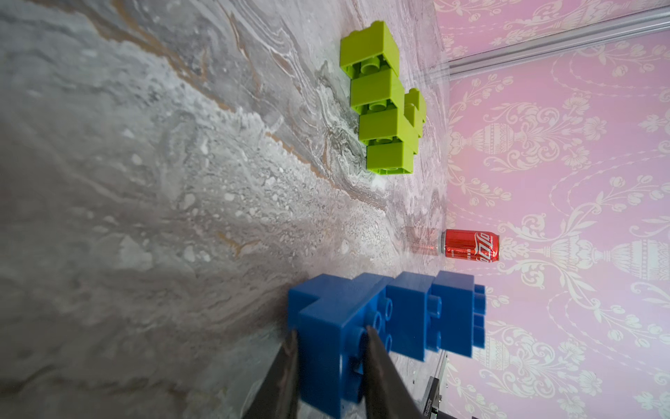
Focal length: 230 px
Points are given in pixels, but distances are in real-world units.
Q: distance the point at column 191, row 328 and the point at column 343, row 56
Roughly is fine. Say it as you would aloud.
A: seventeen centimetres
Q: Depth reading at the blue stair near column 413, row 308? Roughly is fine. Say it as you would aloud.
A: eleven centimetres
Q: The point at column 446, row 280 is how far from the camera? Roughly is fine. Say it as you would aloud.
A: thirteen centimetres
